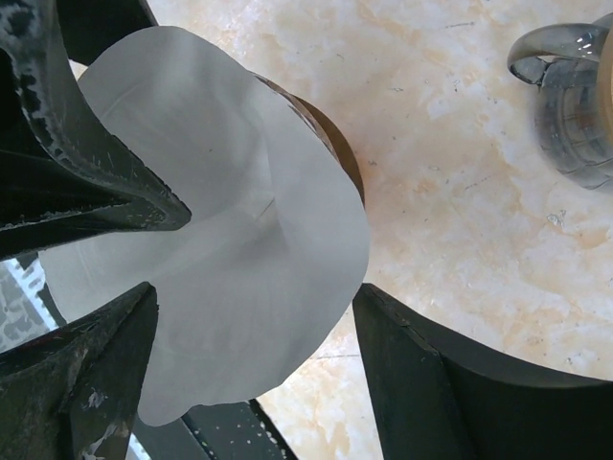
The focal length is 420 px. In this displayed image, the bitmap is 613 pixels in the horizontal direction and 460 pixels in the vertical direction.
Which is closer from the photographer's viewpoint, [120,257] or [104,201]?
[104,201]

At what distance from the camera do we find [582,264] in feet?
0.98

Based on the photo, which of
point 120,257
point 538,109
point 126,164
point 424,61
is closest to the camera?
point 126,164

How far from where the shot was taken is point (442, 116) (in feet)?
0.97

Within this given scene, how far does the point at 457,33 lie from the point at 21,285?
0.42 metres

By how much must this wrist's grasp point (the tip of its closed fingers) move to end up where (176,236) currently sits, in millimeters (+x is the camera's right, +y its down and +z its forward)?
(-31, -19, 5)

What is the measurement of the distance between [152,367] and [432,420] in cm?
9.5

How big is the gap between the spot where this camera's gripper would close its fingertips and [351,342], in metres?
0.20

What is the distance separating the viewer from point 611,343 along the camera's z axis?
0.30 meters

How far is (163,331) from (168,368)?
0.043 ft

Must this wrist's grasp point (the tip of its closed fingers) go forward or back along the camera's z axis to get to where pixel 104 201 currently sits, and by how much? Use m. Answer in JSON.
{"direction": "back", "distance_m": 0.030}

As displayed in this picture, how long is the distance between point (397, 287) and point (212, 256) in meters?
0.20

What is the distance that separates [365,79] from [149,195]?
0.736 ft

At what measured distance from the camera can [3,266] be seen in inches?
14.29

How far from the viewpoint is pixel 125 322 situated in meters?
0.11

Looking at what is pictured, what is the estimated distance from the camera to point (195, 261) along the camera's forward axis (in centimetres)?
15.0

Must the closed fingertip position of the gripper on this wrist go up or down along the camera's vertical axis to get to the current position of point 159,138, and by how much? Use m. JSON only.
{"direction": "up", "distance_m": 0.052}

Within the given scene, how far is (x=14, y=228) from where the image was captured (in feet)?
0.37

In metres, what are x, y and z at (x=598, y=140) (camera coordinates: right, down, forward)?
(0.156, -0.048, 0.236)

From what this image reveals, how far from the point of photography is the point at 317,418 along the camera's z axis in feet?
1.13

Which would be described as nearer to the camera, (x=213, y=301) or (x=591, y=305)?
(x=213, y=301)

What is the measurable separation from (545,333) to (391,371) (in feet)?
0.81

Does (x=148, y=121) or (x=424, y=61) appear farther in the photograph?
(x=424, y=61)

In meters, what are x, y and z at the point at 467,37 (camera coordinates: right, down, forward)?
(0.107, -0.129, 0.287)

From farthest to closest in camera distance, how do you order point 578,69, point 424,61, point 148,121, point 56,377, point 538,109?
1. point 424,61
2. point 538,109
3. point 578,69
4. point 148,121
5. point 56,377

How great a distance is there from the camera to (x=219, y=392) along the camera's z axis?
13.3cm

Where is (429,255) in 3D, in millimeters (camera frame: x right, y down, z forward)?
(89, 19, 312)
